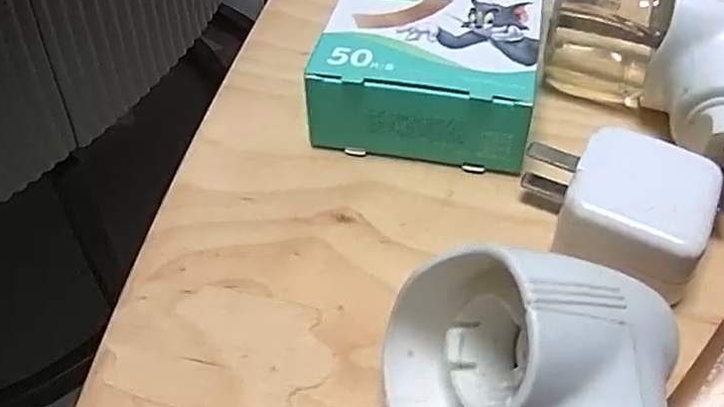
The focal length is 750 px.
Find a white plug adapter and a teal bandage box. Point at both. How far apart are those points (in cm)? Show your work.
White plug adapter: pixel (637, 207), depth ≈ 19.9 cm
Teal bandage box: pixel (427, 51), depth ≈ 23.2 cm
Difference in the image plane ≈ 8.0 cm
Depth difference = 23.2 - 19.9 = 3.3 cm
Distance = √(difference in the image plane² + depth difference²) = √(8.0² + 3.3²) = 8.7 cm
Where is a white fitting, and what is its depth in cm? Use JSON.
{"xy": [494, 324], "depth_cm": 16.4}
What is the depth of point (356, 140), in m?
0.240
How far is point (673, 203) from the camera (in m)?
0.200
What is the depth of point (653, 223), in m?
0.196
